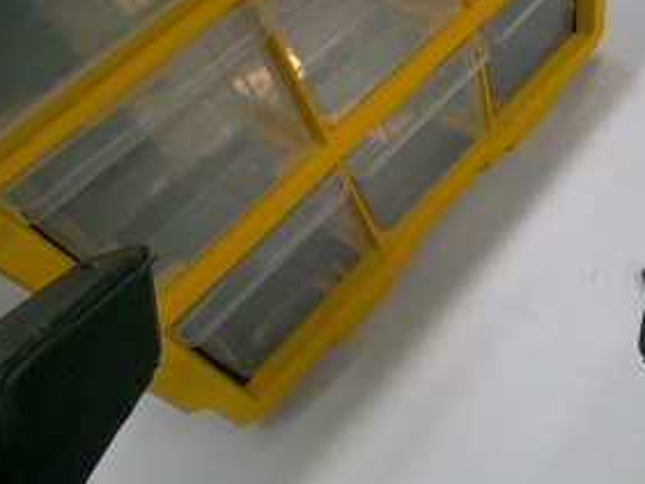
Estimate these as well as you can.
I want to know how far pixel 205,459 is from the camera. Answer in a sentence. The z-distance from the camera to pixel 205,459 is 12.1 in.
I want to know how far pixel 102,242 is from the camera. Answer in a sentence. The z-distance from the camera to pixel 102,242 is 7.9 in.
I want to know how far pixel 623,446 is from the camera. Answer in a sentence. The z-distance from the camera to pixel 623,446 is 9.1 in.
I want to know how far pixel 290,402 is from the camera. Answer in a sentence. The z-distance from the camera to pixel 290,402 is 12.2 in.
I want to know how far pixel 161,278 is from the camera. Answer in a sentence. The z-distance from the camera to pixel 161,278 is 8.9 in.
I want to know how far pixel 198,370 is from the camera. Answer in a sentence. The z-distance from the camera to pixel 198,370 is 9.8 in.
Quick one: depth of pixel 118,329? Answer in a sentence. Pixel 118,329 has a depth from the camera of 3.1 in.
